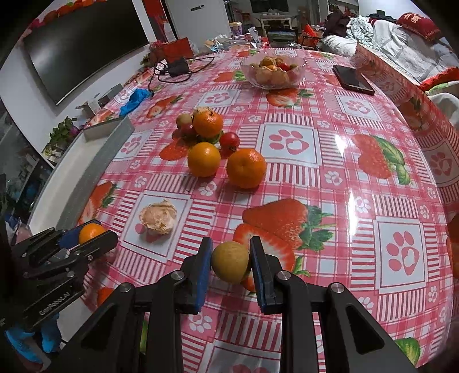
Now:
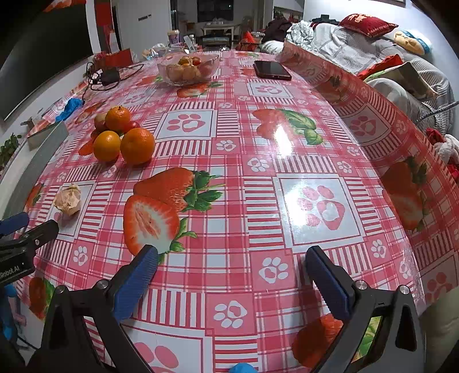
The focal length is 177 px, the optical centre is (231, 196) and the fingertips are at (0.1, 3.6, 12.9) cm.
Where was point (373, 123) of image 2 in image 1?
[449, 163]
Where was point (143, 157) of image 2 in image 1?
[253, 183]
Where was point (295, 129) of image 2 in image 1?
[389, 164]
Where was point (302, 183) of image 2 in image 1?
[394, 228]
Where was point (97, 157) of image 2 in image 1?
[190, 169]
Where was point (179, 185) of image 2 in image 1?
[294, 220]
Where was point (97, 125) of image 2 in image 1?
[182, 128]
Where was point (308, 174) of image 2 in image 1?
[398, 218]
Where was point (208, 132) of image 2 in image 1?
[315, 158]
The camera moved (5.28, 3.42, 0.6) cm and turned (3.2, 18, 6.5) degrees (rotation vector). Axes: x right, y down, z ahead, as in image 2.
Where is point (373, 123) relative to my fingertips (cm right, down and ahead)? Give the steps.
In image 1: (449, 163)
Lens distortion: too large to triangulate
Depth by eye ≈ 17.8 cm
Right of the camera ≈ 20.5 cm
Down from the camera ≈ -10.4 cm
Offset = (right, down, depth) − fingertips = (20.5, -10.4, 17.8) − (0.1, 3.6, 12.9) = (20.4, -14.0, 4.9) cm
Between the fingers? no
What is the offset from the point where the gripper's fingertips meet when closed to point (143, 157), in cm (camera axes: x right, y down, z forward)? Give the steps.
In image 1: (253, 183)
Lens distortion: too large to triangulate
Depth by eye ≈ 14.8 cm
Right of the camera ≈ -8.2 cm
Down from the camera ≈ -3.6 cm
Offset = (right, down, depth) − fingertips = (-8.2, -3.6, 14.8) − (0.1, 3.6, 12.9) = (-8.3, -7.2, 1.9) cm
Between the fingers? no
